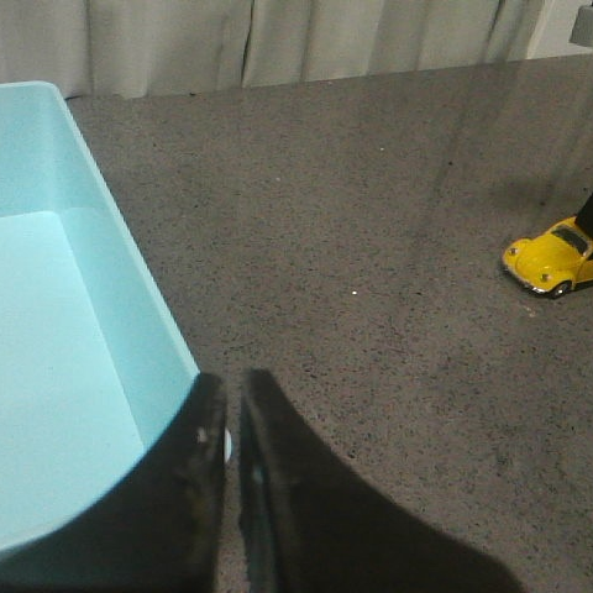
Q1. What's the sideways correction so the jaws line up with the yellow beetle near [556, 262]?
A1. 23.7 cm right

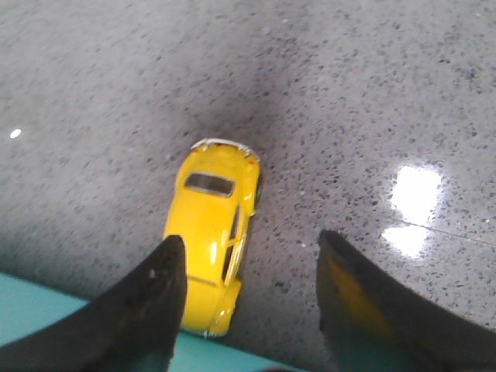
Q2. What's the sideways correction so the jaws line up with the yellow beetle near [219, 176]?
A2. 1.3 cm left

